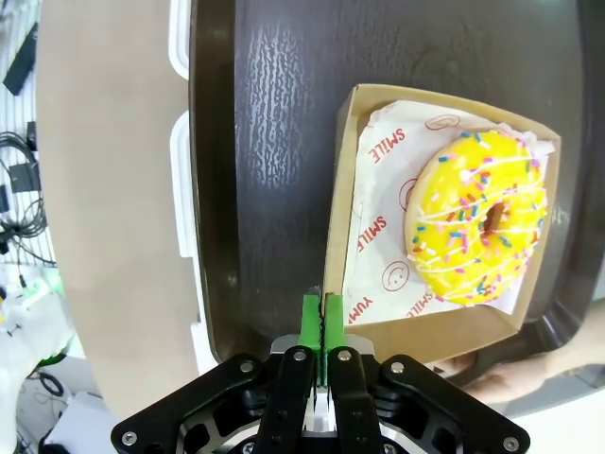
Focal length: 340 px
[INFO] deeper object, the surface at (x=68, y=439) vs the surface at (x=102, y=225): surface at (x=68, y=439)
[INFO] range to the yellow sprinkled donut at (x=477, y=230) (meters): 0.16
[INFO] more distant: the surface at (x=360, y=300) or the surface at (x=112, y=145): surface at (x=112, y=145)
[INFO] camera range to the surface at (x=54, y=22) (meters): 0.33
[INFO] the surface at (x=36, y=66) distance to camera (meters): 0.35
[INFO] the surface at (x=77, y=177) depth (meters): 0.40
